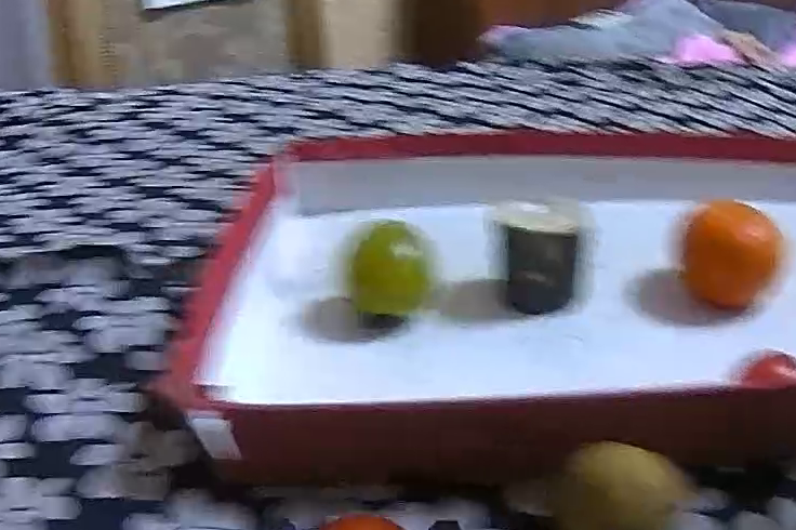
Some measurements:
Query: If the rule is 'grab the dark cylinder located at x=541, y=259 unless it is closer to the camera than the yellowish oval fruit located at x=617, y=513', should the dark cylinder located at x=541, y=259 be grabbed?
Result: yes
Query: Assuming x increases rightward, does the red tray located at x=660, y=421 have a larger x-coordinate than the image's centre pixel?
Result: yes
